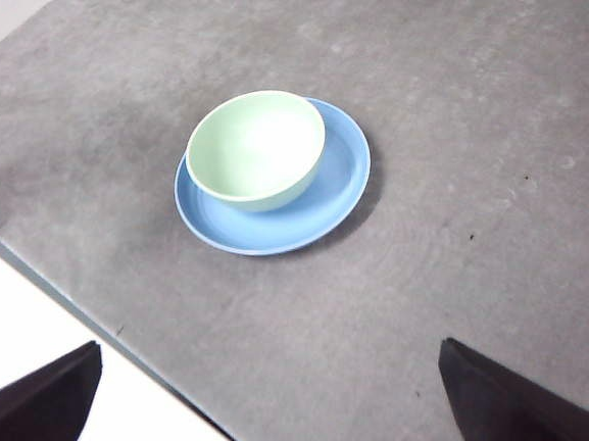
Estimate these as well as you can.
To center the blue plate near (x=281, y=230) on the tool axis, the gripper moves 0.010 m right and 0.075 m down.
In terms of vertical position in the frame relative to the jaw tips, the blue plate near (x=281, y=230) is further up.
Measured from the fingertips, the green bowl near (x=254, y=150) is 0.388 m away.
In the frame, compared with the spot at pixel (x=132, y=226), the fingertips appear lower.
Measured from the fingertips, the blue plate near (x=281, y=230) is 0.321 m away.
